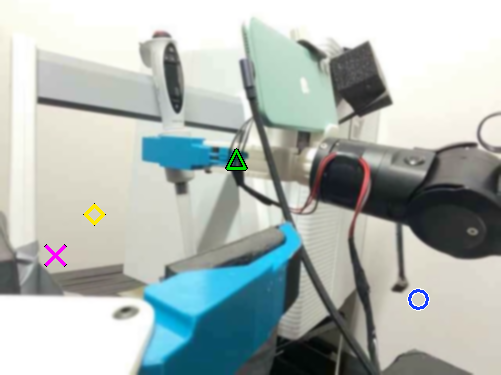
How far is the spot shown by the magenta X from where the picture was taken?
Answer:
81.2 centimetres
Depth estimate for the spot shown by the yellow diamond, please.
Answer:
86.0 centimetres
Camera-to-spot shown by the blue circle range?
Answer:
68.3 centimetres
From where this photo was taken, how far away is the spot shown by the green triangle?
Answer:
33.0 centimetres
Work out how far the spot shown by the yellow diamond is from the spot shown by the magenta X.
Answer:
12.5 centimetres
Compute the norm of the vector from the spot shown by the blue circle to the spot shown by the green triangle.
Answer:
55.3 centimetres
